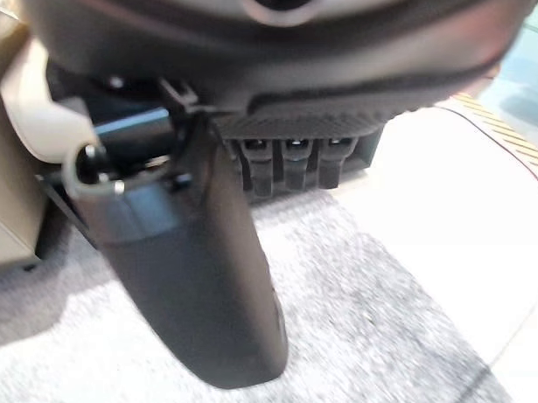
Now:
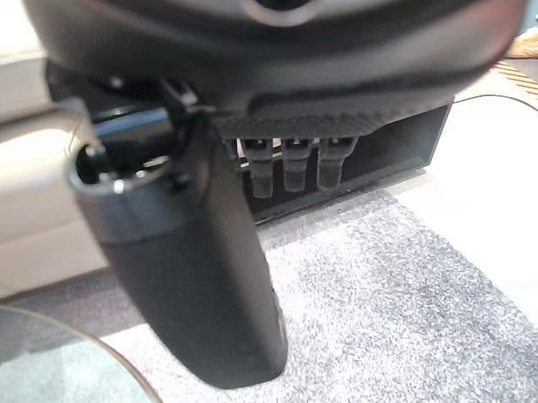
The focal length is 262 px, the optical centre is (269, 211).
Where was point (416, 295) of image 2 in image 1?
[348, 301]
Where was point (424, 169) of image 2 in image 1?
[365, 170]
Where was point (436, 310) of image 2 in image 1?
[367, 317]
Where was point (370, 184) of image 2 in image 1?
[313, 184]
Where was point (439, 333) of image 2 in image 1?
[368, 341]
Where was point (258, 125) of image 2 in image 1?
on the gripper
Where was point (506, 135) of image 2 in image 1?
[442, 144]
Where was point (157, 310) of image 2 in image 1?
on the gripper
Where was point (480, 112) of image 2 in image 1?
[420, 121]
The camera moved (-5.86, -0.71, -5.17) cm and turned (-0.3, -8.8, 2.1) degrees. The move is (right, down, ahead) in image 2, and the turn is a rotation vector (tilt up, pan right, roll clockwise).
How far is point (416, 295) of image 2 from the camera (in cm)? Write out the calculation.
In image 1: (348, 301)
Lens distortion: small
With the camera's turn undone = (348, 301) rotated by (0.3, 8.8, -2.1) degrees = (398, 301)
Disparity in x = 398 - 416 = -18 px
Pixels from centre = 398 - 269 = 129 px
Depth = (focal length · move right - pixels from centre · move ahead) / disparity = (262 · (-5.86) - 129 · (-5.17)) / (-18) = (-1535.32 - (-666.93)) / (-18) = -868.39 / (-18) = 48.2 cm
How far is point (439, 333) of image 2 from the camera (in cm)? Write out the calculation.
In image 1: (368, 341)
Lens distortion: small
With the camera's turn undone = (368, 341) rotated by (0.3, 8.8, -2.1) degrees = (422, 344)
Disparity in x = 422 - 439 = -17 px
Pixels from centre = 422 - 269 = 153 px
Depth = (focal length · move right - pixels from centre · move ahead) / disparity = (262 · (-5.86) - 153 · (-5.17)) / (-17) = (-1535.32 - (-791.01)) / (-17) = -744.31 / (-17) = 43.8 cm
